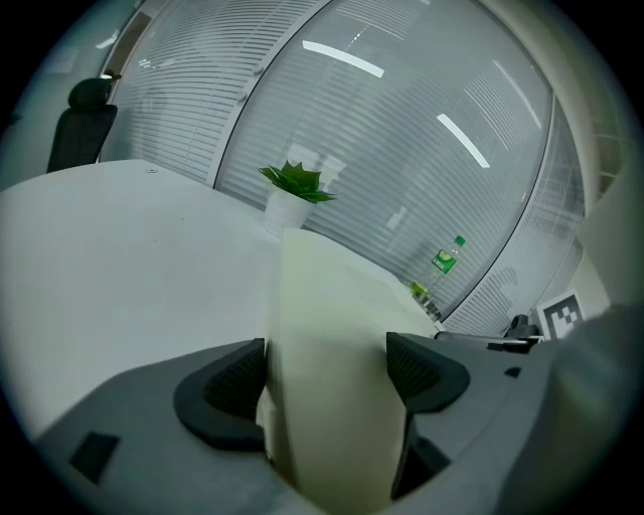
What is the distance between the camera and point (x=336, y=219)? Estimated at 42.4 centimetres.
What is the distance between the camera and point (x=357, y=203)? Estimated at 40.3 centimetres.
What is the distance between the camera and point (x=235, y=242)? Estimated at 22.6 centimetres.
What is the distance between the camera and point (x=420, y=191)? Estimated at 37.9 centimetres.
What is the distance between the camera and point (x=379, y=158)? Estimated at 34.6 centimetres.
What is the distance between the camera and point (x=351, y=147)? Estimated at 33.7 centimetres.
